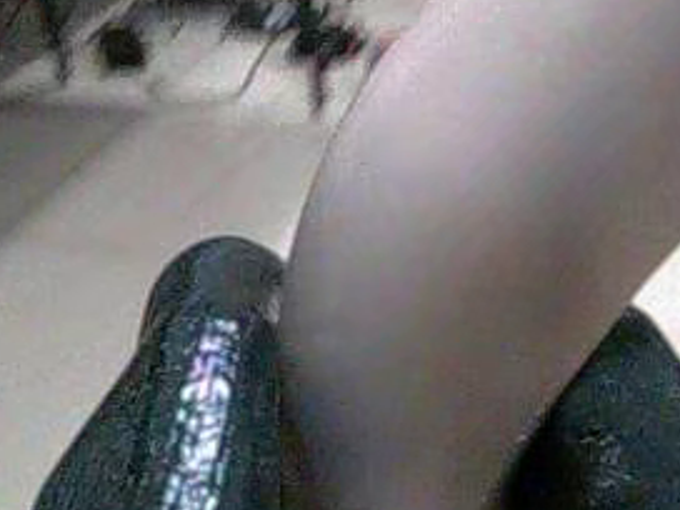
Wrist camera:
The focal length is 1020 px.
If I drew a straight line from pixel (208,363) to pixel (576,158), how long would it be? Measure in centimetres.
2.7

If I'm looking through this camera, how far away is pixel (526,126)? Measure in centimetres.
6.1

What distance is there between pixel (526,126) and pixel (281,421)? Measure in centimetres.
3.0

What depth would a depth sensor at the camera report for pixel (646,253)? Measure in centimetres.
6.7

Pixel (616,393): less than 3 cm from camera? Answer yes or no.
no

